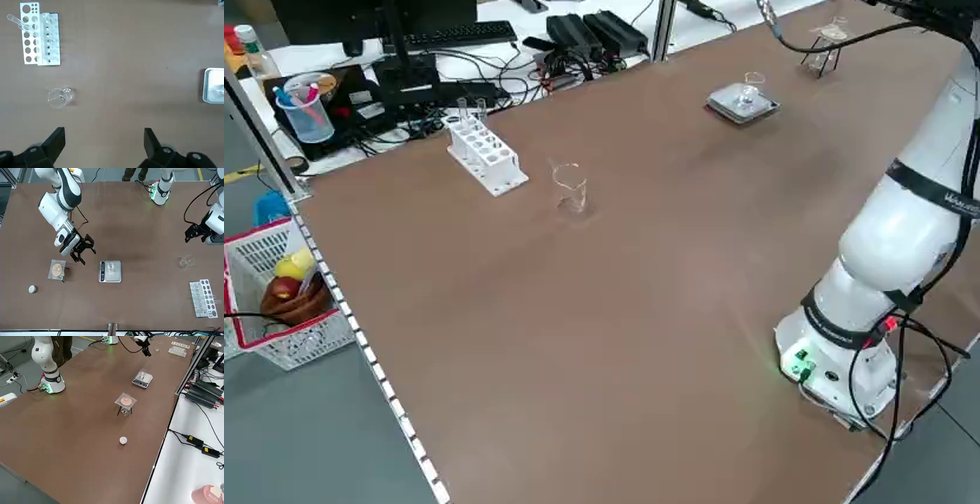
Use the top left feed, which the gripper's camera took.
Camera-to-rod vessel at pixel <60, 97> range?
About 0.619 m.
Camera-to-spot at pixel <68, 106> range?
About 0.621 m.
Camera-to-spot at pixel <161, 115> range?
About 0.611 m.
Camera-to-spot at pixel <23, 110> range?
About 0.628 m.
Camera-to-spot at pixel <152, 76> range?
About 0.599 m.
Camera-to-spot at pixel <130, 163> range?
About 0.632 m.
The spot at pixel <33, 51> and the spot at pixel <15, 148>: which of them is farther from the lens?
The spot at pixel <15, 148>.
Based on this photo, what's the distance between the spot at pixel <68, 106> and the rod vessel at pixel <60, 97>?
About 0.053 m.
